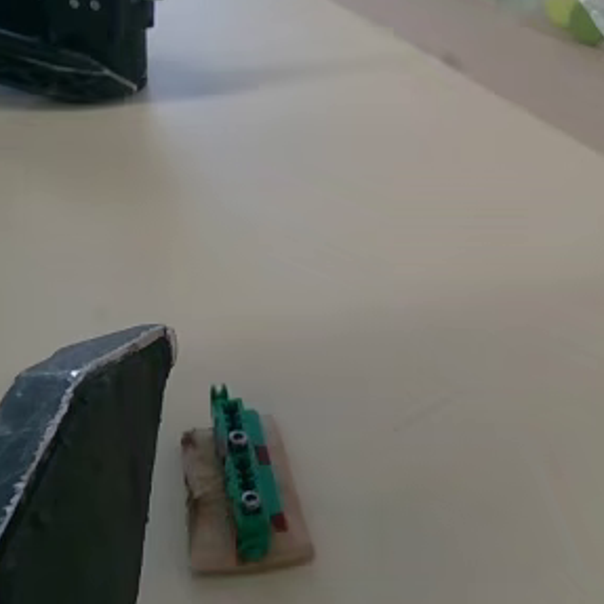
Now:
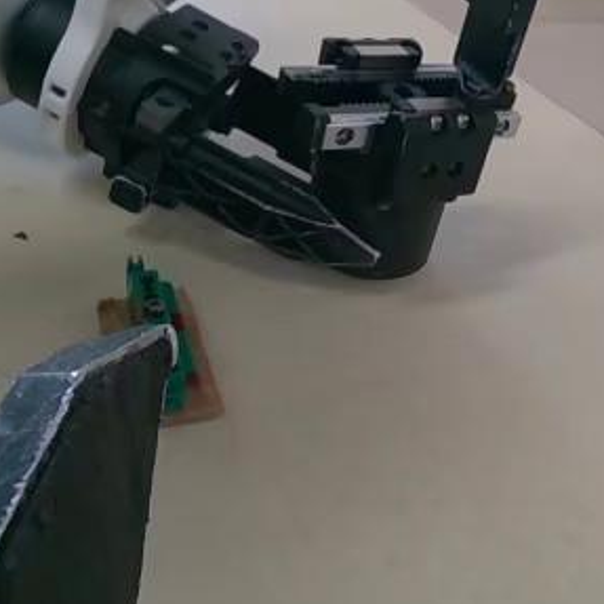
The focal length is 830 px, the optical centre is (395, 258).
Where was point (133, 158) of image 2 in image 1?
moved
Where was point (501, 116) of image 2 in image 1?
moved
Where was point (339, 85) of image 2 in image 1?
moved
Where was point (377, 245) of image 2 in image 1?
moved
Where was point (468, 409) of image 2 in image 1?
[588, 546]
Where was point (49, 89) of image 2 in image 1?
moved
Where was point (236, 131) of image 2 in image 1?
moved
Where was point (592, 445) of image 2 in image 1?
out of view
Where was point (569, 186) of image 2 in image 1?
out of view
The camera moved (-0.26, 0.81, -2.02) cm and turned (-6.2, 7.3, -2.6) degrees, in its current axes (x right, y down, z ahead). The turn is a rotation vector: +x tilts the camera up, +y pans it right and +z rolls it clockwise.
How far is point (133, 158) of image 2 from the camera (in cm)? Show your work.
Same point in image 1: it moved, so can't triangulate
Estimated depth: about 26.5 cm
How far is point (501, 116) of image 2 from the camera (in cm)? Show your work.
Same point in image 1: it moved, so can't triangulate
Estimated depth: about 27.3 cm
